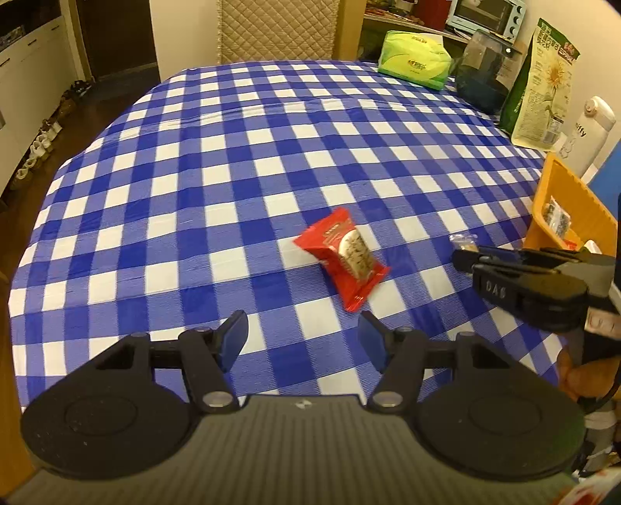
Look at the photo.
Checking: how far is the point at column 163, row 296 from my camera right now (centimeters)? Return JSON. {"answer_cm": 20.2}
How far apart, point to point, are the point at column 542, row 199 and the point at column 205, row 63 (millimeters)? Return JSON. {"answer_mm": 1329}
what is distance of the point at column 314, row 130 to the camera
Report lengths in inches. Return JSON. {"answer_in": 13.3}
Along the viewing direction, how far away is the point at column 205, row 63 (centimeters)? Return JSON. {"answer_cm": 106.2}
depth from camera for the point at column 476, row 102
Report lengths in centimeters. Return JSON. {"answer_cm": 45.8}
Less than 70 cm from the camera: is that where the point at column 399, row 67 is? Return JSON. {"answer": true}
